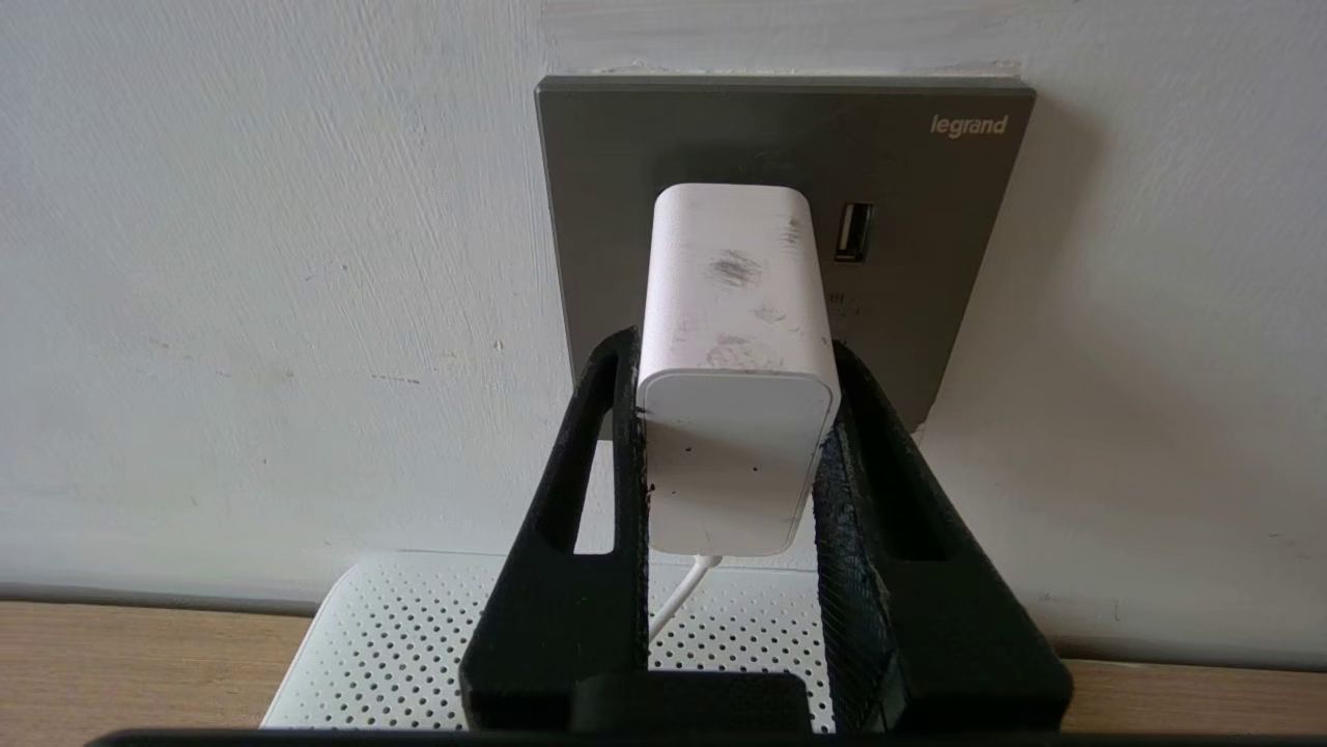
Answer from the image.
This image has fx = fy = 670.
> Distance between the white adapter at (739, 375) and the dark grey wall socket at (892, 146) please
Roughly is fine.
0.06 meters
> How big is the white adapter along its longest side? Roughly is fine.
0.07 meters
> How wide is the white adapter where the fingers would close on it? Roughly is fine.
0.03 meters
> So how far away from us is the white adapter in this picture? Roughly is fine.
0.10 meters
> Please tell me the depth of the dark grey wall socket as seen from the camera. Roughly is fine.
0.12 meters
